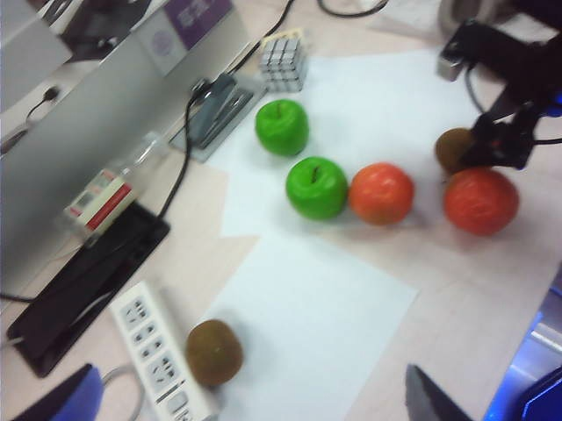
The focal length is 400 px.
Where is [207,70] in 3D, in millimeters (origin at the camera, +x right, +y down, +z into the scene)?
(-143, -249, 705)

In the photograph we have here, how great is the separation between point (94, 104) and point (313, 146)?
32.1 cm

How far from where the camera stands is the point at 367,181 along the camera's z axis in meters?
0.46

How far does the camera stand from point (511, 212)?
0.42 metres

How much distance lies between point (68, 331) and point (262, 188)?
333 millimetres

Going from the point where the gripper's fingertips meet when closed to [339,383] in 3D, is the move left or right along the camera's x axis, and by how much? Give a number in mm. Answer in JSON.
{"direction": "right", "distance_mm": 64}

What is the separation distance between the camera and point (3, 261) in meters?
0.58

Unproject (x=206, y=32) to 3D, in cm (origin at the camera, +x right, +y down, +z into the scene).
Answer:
(-13.6, -29.9, 66.4)

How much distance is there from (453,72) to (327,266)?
0.846 feet

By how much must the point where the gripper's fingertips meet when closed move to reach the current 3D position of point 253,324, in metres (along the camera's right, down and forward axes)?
(-0.034, 0.102, 0.395)

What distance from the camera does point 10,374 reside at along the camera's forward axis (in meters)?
0.55

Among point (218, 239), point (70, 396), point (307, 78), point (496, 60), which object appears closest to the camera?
point (70, 396)

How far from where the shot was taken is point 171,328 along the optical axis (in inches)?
19.19

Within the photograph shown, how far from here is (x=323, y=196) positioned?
478 mm

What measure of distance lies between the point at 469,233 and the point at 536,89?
0.18 m

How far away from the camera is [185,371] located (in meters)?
0.45

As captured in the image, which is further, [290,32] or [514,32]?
[290,32]

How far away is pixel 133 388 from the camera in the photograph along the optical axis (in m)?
0.49

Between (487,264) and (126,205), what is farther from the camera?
(126,205)

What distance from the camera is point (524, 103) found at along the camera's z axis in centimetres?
36.5

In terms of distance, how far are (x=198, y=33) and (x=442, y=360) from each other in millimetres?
592

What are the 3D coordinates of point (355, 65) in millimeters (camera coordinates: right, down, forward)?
(110, -242, 659)

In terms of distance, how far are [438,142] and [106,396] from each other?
0.52 m

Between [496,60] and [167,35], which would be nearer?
[496,60]

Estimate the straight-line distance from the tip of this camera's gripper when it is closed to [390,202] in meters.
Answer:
0.38

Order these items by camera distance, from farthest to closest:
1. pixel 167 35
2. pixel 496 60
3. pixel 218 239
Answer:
pixel 167 35, pixel 218 239, pixel 496 60

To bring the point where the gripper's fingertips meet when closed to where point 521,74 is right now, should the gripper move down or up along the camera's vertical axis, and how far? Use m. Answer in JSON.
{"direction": "up", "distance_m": 0.161}
